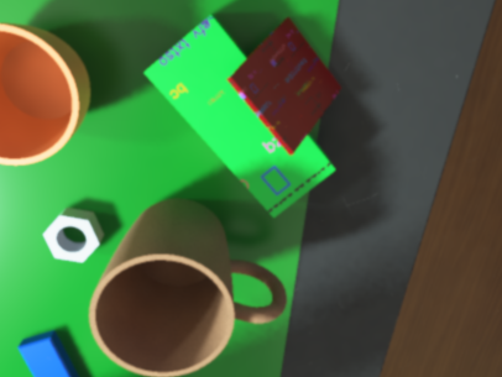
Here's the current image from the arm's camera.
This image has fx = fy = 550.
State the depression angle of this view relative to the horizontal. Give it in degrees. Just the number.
71
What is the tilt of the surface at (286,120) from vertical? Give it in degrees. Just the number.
42
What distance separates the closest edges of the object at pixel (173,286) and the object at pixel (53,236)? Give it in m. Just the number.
0.02
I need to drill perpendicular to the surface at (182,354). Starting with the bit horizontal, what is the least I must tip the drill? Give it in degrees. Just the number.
1
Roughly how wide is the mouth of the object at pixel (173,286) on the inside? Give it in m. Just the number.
0.07
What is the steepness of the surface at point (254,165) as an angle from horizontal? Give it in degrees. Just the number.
0
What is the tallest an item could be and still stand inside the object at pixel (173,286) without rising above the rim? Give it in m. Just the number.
0.10
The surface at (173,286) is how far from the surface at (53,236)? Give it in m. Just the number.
0.09
